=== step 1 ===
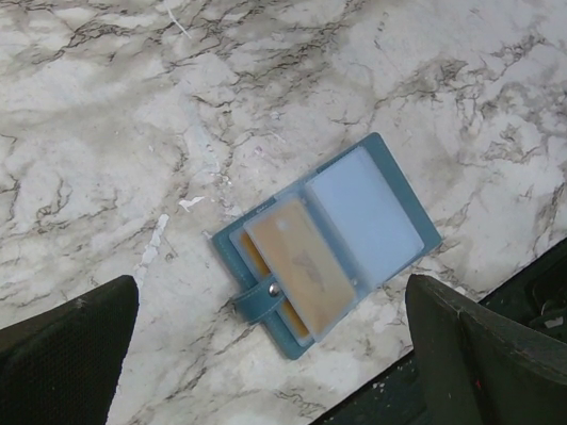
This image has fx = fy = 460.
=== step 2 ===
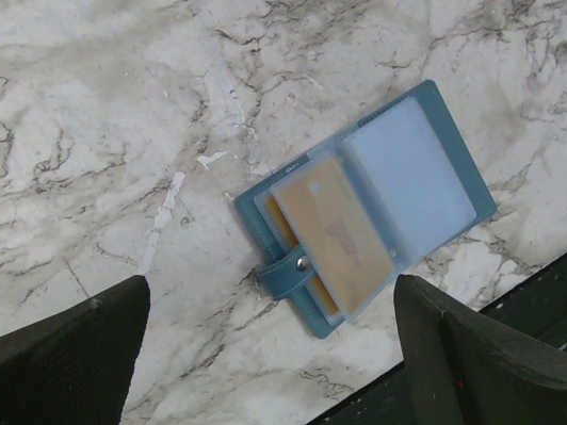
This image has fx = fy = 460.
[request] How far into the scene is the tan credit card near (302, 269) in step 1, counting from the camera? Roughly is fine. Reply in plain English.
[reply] 0.32 m from the camera.
